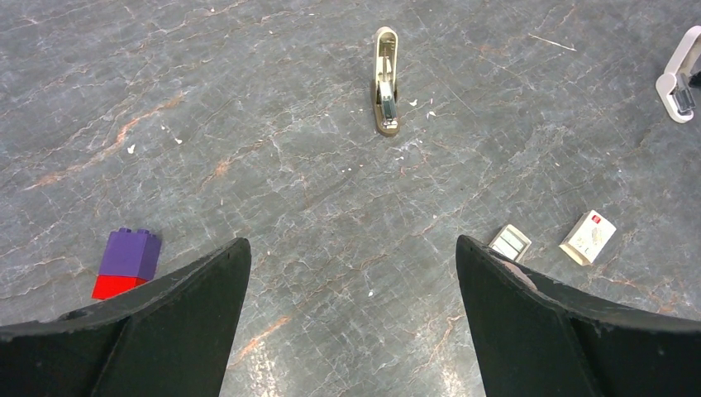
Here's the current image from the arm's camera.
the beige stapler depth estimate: 16 inches
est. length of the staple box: 2 inches
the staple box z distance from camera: 15 inches
